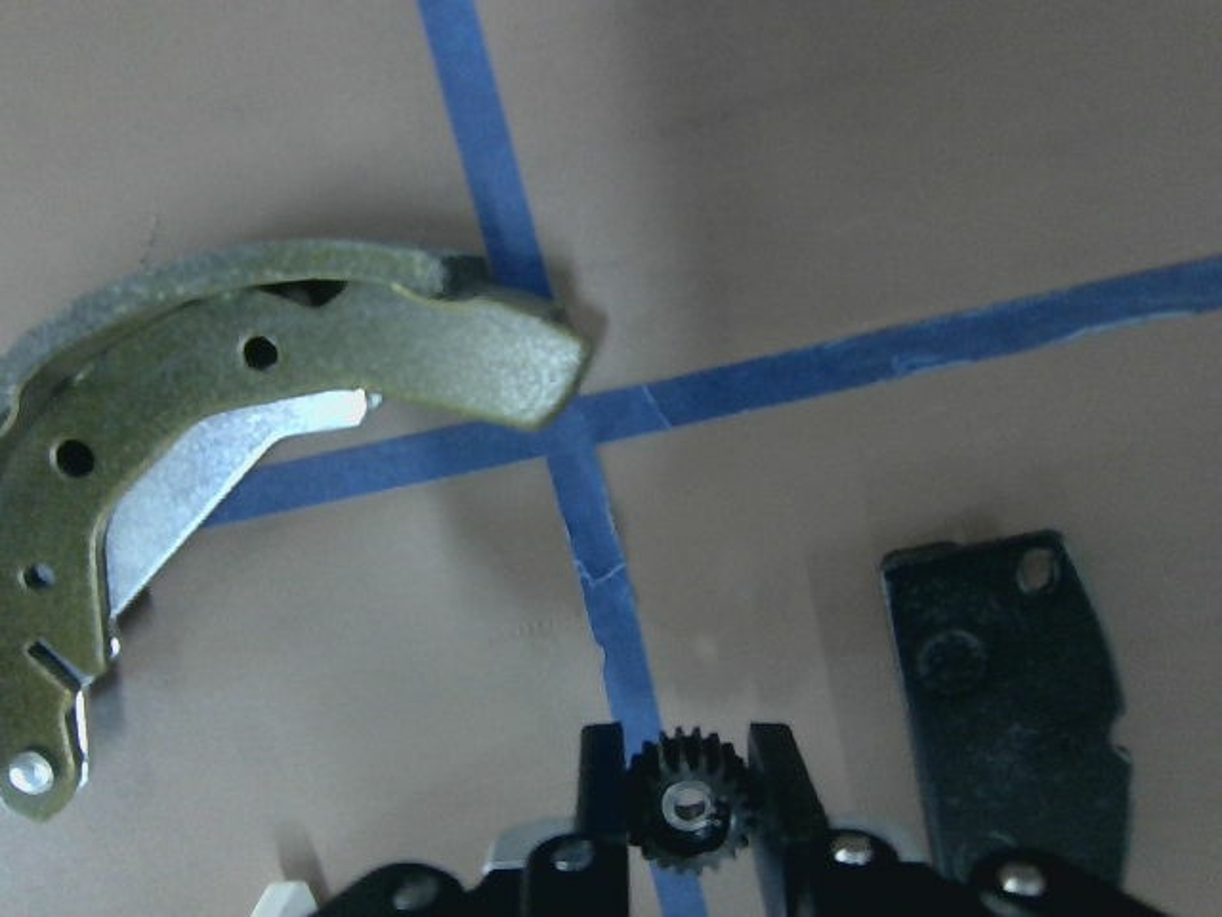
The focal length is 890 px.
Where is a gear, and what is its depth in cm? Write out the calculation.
Location: (690, 793)
Edges: (691, 734), (691, 872)
Span in pixels = 872 − 734 = 138 px
Real span ≈ 2.2 cm
Depth = focal length × real span / span in pixels = 890 × 2.2 / 138 = 14.2 cm
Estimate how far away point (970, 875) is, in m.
0.105
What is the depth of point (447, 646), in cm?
18.7
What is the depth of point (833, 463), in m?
0.174
